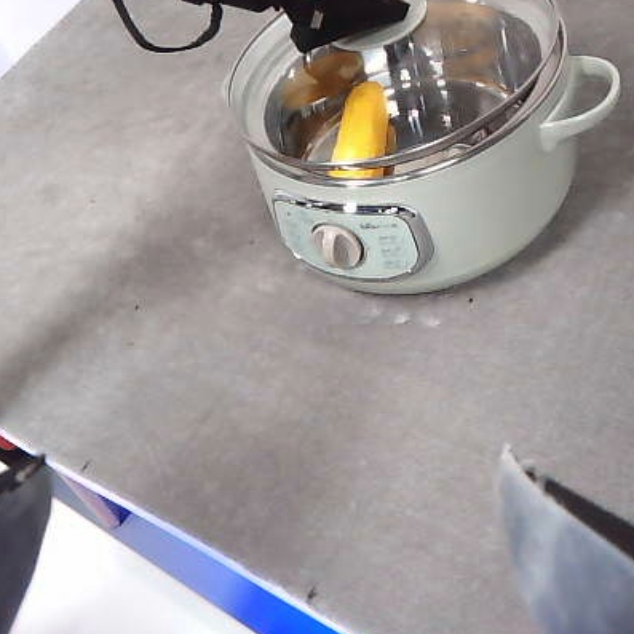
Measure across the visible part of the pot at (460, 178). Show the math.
Actual size ~ 22.2 cm
Opposite edges: (267, 201), (567, 53)
Size in the image = sqrt((567 - 267)**2 + (201 - 53)**2) = 335 px
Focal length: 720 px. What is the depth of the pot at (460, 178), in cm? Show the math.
Distance = focal length * actual size / size in the image = 720 * 22.2 / 335 = 47.7 cm
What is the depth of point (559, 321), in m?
0.52
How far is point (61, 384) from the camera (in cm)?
62.9
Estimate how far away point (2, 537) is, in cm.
10.8
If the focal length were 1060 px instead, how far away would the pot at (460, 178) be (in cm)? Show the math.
Distance = focal length * actual size / size in the image = 1060 * 22.2 / 335 = 70.2 cm
